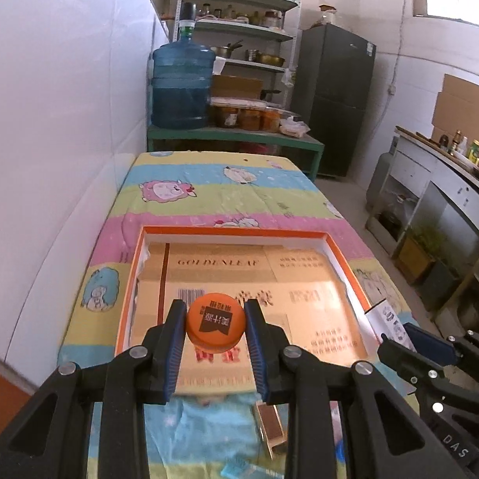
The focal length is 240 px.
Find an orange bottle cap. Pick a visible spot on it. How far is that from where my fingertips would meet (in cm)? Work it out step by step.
Where the fingertips would meet: at (215, 306), depth: about 13.1 cm
Orange bottle cap: at (215, 317), depth: about 11.2 cm
Forward = object depth - fingertip depth = 11.2 - 13.1 = -1.9 cm
Right of the fingertips: about 0.0 cm
Down from the fingertips: about 0.1 cm
Straight-line distance = sqrt(forward^2 + right^2 + down^2) = sqrt((-1.9)^2 + 0.0^2 + 0.1^2) = 1.9 cm
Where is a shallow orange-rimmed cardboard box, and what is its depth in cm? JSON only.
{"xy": [307, 287], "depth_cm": 30.9}
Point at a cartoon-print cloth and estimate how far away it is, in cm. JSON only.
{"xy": [211, 189], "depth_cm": 51.9}
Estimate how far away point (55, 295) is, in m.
0.225
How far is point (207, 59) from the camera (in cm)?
76.2
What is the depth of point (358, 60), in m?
1.316
